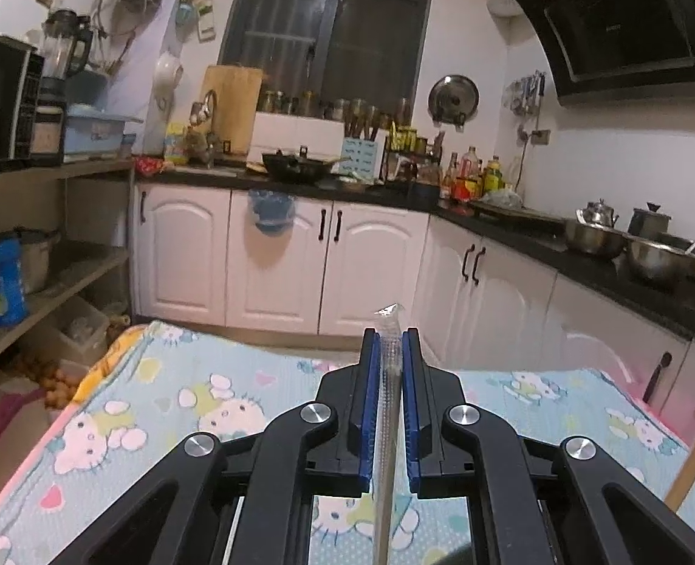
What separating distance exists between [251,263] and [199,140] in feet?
2.26

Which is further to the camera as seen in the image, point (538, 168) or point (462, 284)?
point (538, 168)

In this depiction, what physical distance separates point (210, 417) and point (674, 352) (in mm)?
675

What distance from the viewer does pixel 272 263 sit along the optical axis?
1495 mm

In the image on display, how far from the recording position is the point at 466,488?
2.57 inches

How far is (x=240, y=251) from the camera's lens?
1.46 m

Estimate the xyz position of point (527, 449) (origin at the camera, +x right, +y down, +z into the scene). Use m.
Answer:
(0.038, 0.037, 0.069)

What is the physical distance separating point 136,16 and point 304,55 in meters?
1.00

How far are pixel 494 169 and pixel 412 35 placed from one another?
94.8 centimetres

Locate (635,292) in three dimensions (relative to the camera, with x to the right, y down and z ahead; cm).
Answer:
(49.5, 2.9, 50.9)

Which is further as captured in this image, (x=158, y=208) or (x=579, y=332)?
(x=158, y=208)

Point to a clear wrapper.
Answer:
(386,449)

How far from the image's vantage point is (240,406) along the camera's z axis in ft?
1.32

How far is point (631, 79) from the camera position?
0.88 m

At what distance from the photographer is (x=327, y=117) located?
6.249 feet

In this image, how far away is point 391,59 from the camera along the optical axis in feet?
6.09

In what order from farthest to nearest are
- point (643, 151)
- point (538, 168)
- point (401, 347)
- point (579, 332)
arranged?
point (538, 168) → point (643, 151) → point (579, 332) → point (401, 347)

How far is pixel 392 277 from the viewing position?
62.35 inches
